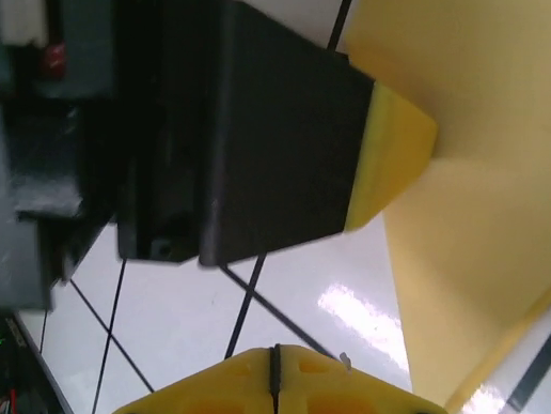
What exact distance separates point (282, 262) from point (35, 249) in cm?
10.7

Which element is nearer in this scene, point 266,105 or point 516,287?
point 266,105

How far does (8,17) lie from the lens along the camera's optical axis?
2.51 inches

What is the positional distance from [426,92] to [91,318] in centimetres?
26.2

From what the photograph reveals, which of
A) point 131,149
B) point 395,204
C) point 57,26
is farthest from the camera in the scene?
point 395,204

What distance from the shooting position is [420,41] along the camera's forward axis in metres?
0.13

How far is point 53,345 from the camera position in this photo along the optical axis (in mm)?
339

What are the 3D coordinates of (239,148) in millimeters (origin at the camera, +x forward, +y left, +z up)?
(87, 7, 12)

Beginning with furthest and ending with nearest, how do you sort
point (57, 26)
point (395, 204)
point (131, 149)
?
point (395, 204) → point (131, 149) → point (57, 26)

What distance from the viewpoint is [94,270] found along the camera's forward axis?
0.28 m

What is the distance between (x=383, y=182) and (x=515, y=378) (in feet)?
0.22

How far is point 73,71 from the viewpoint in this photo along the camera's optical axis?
6.9 centimetres

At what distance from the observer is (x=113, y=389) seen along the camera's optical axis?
27.2cm

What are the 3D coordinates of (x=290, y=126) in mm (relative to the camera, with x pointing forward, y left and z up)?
(88, -3, 17)

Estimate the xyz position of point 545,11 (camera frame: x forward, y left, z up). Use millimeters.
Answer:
(107, -68, 49)

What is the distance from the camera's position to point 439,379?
0.13 meters

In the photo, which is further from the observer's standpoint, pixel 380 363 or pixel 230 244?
pixel 380 363

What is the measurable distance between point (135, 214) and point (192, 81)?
3.2 centimetres

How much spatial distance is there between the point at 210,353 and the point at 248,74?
15.7 centimetres

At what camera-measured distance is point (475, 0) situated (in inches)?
4.64

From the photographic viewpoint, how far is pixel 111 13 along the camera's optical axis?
0.07m

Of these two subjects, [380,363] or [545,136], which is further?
[380,363]

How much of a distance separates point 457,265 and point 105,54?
0.11 meters
